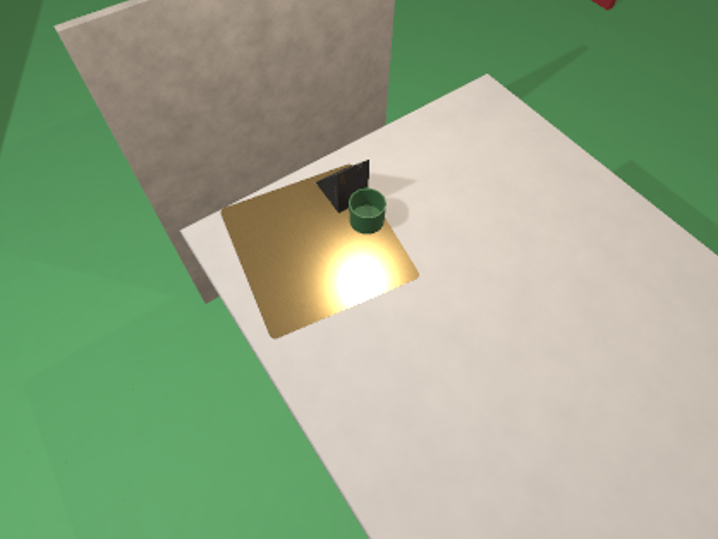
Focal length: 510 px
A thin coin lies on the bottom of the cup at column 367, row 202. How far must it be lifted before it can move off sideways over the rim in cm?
4.5
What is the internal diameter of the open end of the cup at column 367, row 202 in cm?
5.7
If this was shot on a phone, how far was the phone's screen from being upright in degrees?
61
